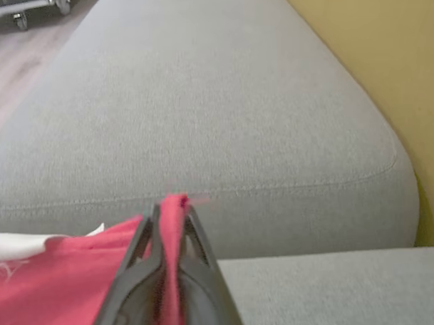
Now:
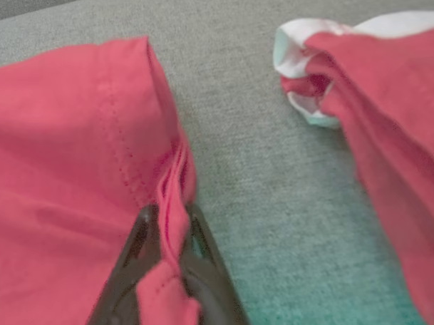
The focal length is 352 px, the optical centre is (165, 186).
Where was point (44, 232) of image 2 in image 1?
out of view
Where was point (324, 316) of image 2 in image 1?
out of view
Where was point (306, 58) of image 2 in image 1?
out of view
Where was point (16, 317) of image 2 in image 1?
out of view
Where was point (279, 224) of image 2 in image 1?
out of view
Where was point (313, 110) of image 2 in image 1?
out of view
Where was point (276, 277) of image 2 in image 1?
out of view
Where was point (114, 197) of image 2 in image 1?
out of view
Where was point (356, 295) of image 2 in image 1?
out of view
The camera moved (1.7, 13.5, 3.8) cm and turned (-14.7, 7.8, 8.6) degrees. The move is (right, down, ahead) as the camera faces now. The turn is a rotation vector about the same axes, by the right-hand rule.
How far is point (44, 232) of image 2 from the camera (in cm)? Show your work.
Match in image 1: out of view, so can't triangulate
Estimated depth ~ 9.9 cm
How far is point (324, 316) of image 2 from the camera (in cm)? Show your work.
Match in image 1: out of view, so can't triangulate
Estimated depth ~ 8.7 cm
